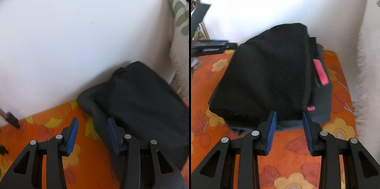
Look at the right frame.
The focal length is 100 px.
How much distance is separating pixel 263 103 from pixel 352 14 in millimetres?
337

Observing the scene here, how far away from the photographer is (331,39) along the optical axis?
27.2cm

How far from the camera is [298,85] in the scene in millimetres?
147

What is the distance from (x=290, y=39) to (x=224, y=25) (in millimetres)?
273

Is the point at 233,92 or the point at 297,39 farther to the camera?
the point at 297,39

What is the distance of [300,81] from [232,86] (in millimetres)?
119

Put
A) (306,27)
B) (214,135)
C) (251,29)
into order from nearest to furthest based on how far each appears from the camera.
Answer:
1. (214,135)
2. (306,27)
3. (251,29)

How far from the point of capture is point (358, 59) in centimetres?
17.6

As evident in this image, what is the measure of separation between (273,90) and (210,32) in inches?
15.86

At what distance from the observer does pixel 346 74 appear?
37.0cm

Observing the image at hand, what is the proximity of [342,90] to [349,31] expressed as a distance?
197 millimetres

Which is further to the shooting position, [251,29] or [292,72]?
[251,29]

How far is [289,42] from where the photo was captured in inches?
7.98

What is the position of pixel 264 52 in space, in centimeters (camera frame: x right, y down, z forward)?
(-4.5, -8.7, 20.0)

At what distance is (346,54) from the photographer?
0.301m

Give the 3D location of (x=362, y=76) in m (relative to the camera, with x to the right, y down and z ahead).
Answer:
(0.156, -0.034, 0.162)

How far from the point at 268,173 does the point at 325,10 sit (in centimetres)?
39.4

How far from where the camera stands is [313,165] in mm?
133

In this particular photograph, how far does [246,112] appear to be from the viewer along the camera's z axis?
14.3cm

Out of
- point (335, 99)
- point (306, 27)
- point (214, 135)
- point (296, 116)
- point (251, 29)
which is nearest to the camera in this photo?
point (296, 116)

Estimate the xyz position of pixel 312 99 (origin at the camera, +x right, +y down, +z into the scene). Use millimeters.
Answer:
(40, 8, 147)

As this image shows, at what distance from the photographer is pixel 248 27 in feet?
0.898
